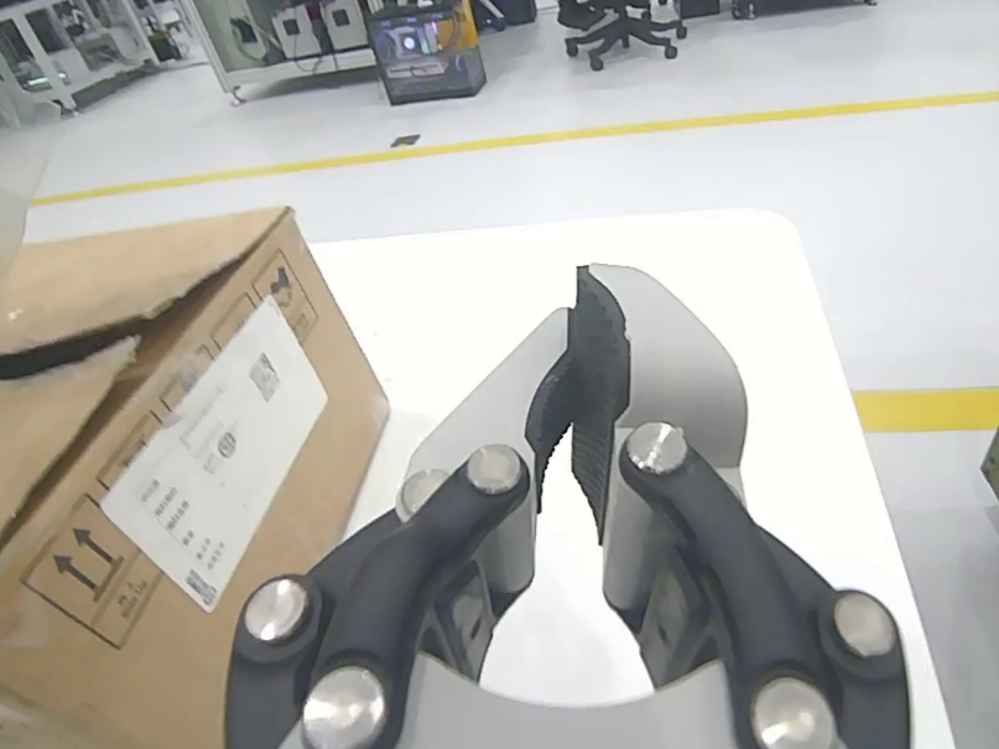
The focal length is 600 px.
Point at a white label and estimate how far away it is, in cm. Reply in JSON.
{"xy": [201, 487], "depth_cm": 24.4}
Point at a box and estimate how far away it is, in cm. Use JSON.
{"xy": [30, 646], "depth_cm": 17.0}
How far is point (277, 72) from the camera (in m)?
3.26
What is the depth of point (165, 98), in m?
3.85
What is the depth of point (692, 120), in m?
2.20
